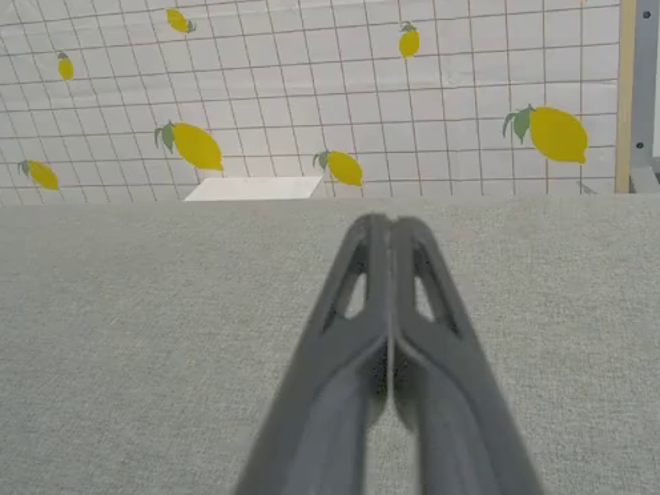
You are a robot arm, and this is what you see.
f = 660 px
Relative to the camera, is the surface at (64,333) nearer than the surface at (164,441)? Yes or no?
No
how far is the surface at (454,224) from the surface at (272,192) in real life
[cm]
64.9
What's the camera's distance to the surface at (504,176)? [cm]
96.4
